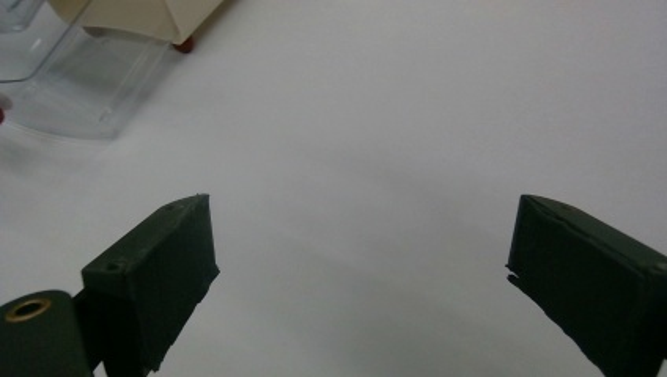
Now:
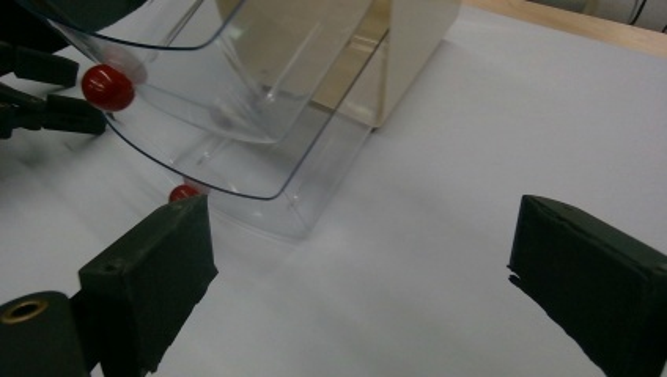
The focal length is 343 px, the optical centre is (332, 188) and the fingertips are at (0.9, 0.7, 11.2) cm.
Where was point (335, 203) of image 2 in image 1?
[143, 109]
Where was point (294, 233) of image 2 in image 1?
[102, 137]
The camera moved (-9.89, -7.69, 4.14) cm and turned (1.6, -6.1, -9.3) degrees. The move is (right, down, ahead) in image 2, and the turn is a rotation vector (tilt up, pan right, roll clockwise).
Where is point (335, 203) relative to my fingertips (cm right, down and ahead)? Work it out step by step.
Same point in image 1: (143, 109)
Lens distortion: small
Corrected for the turn = (143, 109) rotated by (-1.6, 6.1, 9.3) degrees = (202, 98)
Parallax in x = 202 - 335 = -133 px
Pixels from centre = 202 - 332 = -130 px
Depth = (focal length * move right - pixels from centre * move ahead) / parallax = (343 * (-9.89) - (-130) * 4.14) / (-133) = (-3392.27 - (-538.2)) / (-133) = -2854.07 / (-133) = 21.5 cm
Right of the camera = (x - centre x) * depth / focal length = (335 - 332) * 21.5 / 343 = 0.2 cm
Down from the camera = (y - centre y) * depth / focal length = (203 - 188) * 21.5 / 343 = 0.9 cm
From the fingertips = (right, down, depth) - fingertips = (0.2, 0.9, 21.5) - (0.9, 0.7, 11.2) = (-0.7, 0.2, 10.3) cm
Is that point where the fingertips would close? no
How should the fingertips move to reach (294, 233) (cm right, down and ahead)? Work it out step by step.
Same point in image 1: (102, 137)
Lens distortion: small
Corrected for the turn = (102, 137) rotated by (-1.6, 6.1, 9.3) degrees = (162, 118)
Parallax in x = 162 - 294 = -132 px
Pixels from centre = 162 - 332 = -170 px
Depth = (focal length * move right - pixels from centre * move ahead) / parallax = (343 * (-9.89) - (-170) * 4.14) / (-132) = (-3392.27 - (-703.8)) / (-132) = -2688.47 / (-132) = 20.4 cm
Right of the camera = (x - centre x) * depth / focal length = (294 - 332) * 20.4 / 343 = -2.3 cm
Down from the camera = (y - centre y) * depth / focal length = (233 - 188) * 20.4 / 343 = 2.7 cm
From the fingertips = (right, down, depth) - fingertips = (-2.3, 2.7, 20.4) - (0.9, 0.7, 11.2) = (-3.2, 2.0, 9.2) cm
Is that point where the fingertips would close? no
